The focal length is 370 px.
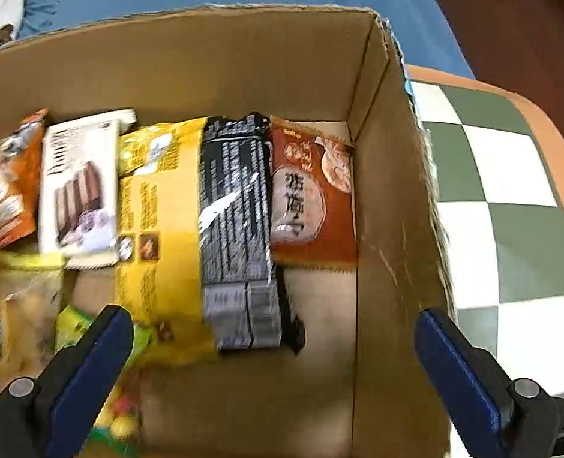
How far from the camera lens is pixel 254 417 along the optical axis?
20.4 cm

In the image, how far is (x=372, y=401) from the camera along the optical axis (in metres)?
0.179

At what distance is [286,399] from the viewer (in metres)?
0.207

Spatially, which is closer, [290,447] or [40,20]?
[290,447]

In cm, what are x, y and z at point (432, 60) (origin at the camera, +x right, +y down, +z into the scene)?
(30.0, -32.7, 63.6)

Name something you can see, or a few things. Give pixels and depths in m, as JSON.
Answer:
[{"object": "orange panda snack bag", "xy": [10, 189], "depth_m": 0.205}, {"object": "yellow bag", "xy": [161, 238], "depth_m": 0.200}, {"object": "open cardboard box", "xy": [395, 232], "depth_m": 0.174}, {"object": "brown-red pack", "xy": [311, 195], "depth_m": 0.214}, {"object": "white Franzzi wafer pack", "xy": [79, 195], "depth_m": 0.217}, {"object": "black pack", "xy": [236, 232], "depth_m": 0.200}]

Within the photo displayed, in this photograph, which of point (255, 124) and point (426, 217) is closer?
point (426, 217)

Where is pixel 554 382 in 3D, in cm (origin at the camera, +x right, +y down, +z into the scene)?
(19.5, 11.4, 19.7)

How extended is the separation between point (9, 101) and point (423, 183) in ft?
0.929

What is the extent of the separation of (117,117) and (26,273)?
0.126 meters

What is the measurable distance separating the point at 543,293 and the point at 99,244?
29.8 cm

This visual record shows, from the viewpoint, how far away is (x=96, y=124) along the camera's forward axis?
9.00 inches

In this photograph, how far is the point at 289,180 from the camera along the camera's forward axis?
209mm

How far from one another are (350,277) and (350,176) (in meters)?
0.064

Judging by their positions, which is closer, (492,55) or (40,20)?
(40,20)

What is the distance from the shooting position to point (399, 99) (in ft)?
0.518

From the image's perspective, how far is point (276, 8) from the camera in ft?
0.542

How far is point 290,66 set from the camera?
205 mm
